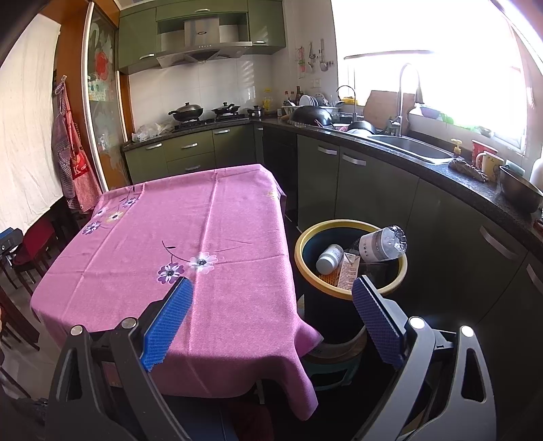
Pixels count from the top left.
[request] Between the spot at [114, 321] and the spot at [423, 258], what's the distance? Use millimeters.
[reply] 780mm.
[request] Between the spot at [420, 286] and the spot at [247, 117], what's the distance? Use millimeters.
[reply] 2043mm.
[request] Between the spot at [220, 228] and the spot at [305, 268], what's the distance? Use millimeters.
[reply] 179mm.
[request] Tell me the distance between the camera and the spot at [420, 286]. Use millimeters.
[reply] 549mm.
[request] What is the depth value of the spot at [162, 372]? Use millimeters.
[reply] 190mm.
